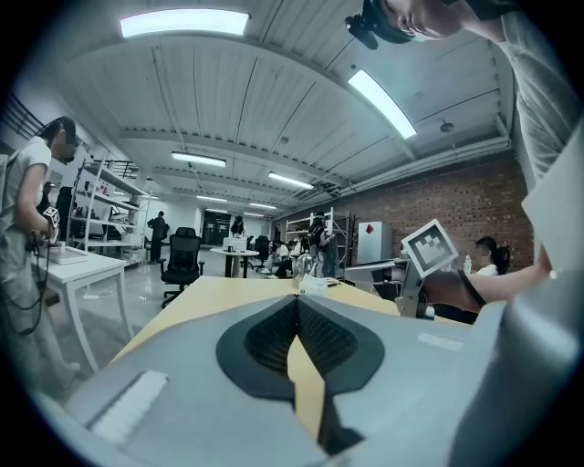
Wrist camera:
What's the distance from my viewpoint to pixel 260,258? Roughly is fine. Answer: 4.4 m.
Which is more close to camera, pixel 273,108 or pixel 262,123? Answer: Pixel 273,108.
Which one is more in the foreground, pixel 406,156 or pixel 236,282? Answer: Pixel 236,282.
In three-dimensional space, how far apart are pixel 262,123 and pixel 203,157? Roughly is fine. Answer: 1.4 m.
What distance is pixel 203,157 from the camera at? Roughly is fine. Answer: 2.3 m.
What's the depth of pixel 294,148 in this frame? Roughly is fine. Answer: 2.5 m.
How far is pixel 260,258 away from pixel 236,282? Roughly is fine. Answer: 3.8 m.
